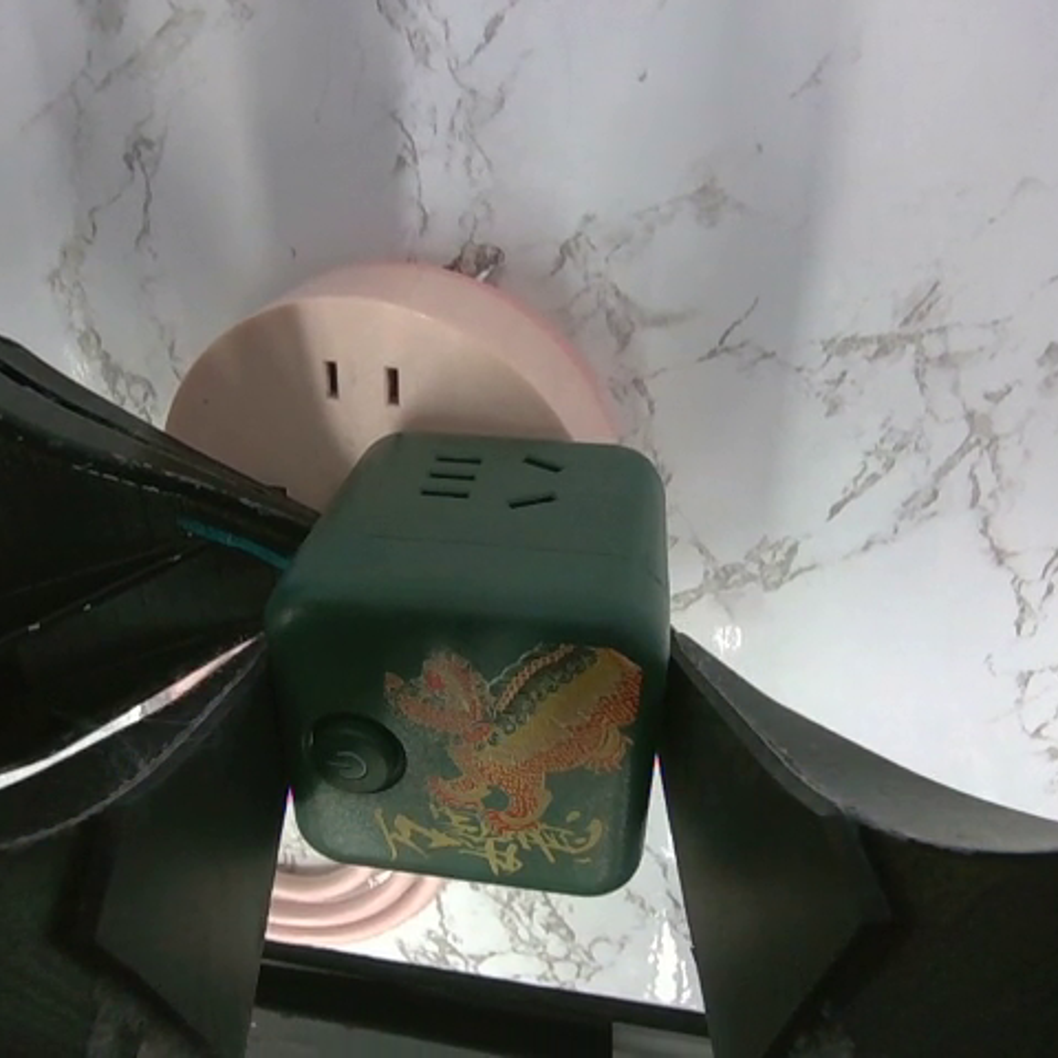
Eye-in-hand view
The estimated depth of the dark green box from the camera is 0.114 meters.
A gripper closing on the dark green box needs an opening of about 0.055 meters.
